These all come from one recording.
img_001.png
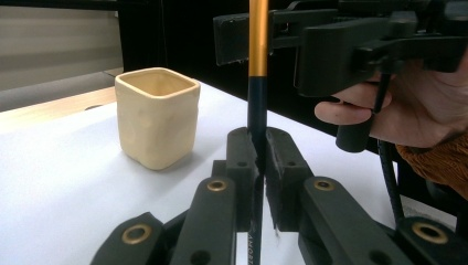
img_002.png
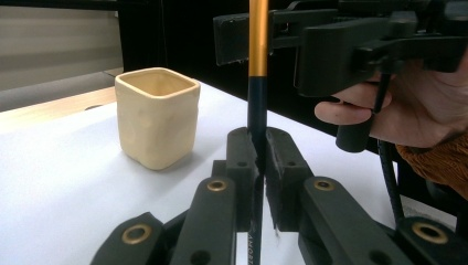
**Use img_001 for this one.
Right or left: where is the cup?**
left

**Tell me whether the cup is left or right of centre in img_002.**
left

